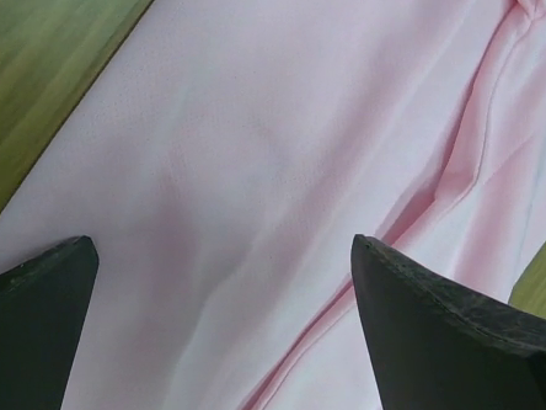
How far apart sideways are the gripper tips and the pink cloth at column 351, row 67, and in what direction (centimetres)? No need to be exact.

5 centimetres right

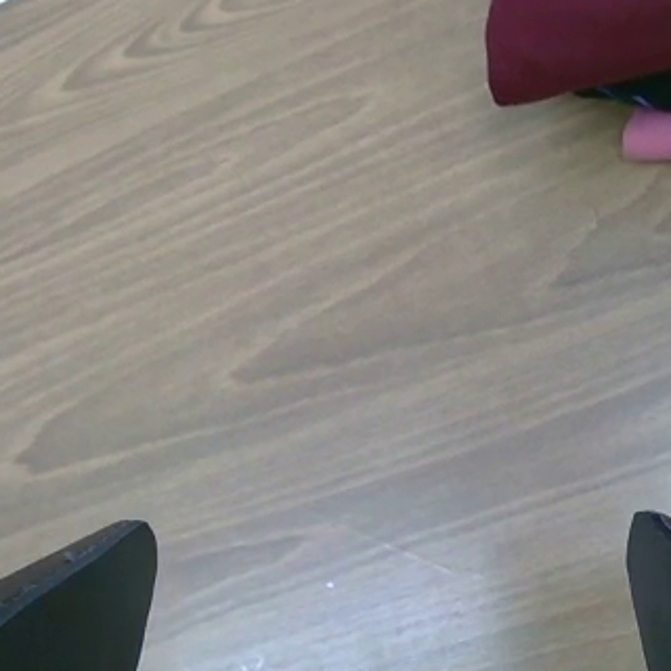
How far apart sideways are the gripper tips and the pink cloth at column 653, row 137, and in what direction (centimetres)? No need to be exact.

9 centimetres right

